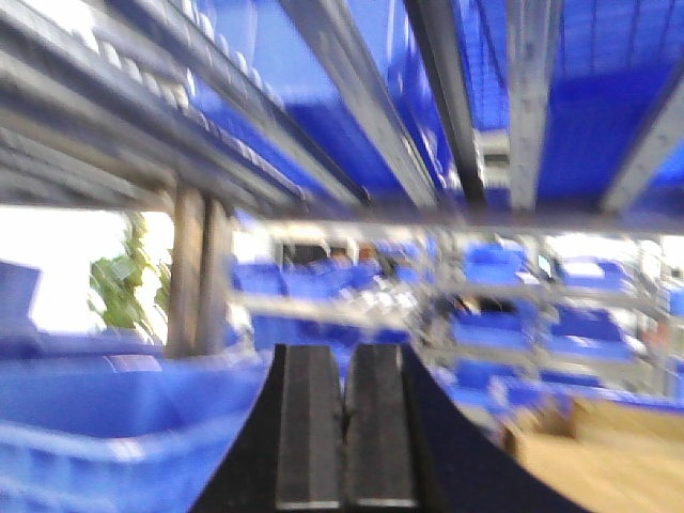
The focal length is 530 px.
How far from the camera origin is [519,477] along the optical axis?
0.07 m

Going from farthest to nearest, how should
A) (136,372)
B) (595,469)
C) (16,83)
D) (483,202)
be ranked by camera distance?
(483,202), (136,372), (16,83), (595,469)

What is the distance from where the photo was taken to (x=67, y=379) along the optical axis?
606 millimetres

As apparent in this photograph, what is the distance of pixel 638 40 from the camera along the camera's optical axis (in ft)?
1.63

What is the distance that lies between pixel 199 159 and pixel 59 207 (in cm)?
60.2

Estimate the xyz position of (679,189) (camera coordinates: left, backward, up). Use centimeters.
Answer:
(-58.7, -92.4, 8.3)

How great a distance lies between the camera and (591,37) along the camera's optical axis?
0.50 m

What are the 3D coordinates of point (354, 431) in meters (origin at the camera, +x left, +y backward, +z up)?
(-0.002, -0.092, -0.034)

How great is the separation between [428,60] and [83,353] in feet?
2.42

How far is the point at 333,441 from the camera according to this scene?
87mm

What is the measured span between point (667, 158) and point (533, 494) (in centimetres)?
73.6

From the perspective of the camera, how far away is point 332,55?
47.4 centimetres

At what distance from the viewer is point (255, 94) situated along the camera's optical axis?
1.980 feet

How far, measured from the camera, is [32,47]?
0.54 meters

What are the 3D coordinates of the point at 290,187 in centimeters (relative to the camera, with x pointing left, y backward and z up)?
(9.5, -100.4, 9.5)

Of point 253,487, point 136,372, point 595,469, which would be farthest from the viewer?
point 136,372

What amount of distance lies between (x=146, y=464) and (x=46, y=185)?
105.5 cm

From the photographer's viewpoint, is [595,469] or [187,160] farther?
[187,160]

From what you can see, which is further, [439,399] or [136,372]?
[136,372]

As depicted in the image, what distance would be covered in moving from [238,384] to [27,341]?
0.36 meters

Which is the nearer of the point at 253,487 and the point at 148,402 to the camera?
the point at 253,487

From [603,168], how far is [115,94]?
27.07 inches

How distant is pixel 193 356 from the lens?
98.4 cm
